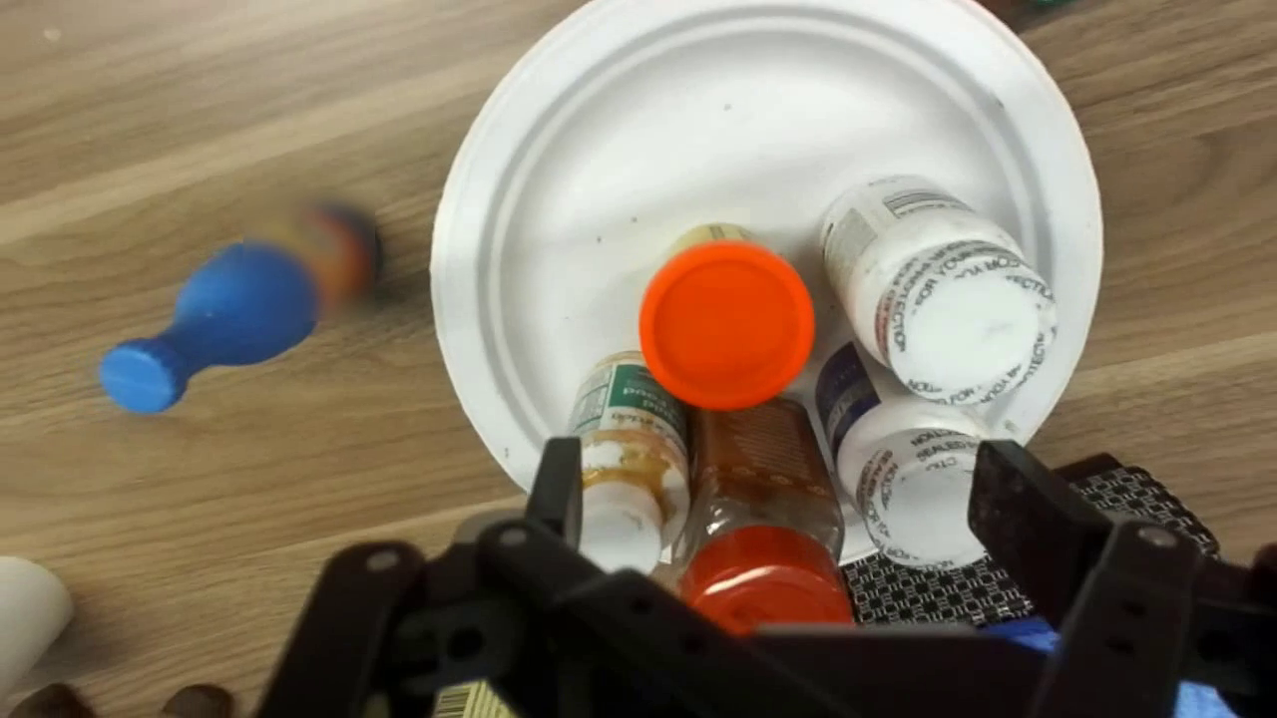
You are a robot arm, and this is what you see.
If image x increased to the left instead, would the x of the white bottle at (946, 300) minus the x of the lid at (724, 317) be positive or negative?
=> negative
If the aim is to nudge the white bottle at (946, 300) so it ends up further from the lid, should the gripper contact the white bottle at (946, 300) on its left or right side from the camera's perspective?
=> left
